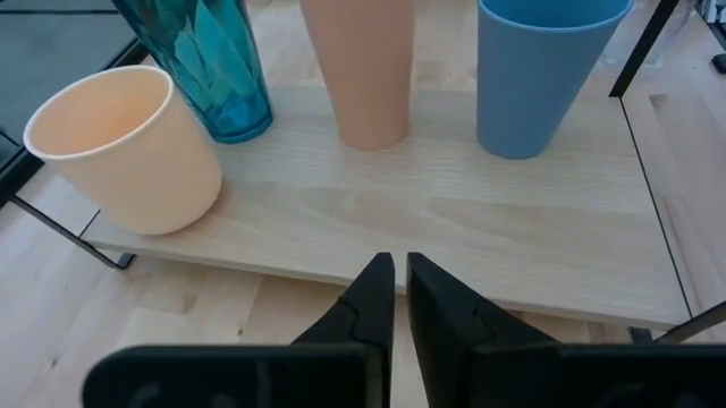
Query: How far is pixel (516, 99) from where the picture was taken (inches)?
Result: The camera is 9.1 in from pixel (516, 99).
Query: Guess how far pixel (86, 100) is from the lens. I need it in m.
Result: That's 0.239 m.
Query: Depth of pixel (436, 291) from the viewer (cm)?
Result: It's about 7.8 cm away.
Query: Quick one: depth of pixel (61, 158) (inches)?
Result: Pixel (61, 158) sits about 7.6 in away.
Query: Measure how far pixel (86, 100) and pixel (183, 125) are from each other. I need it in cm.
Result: My estimate is 7.4 cm.
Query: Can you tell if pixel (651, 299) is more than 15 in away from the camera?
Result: Nope
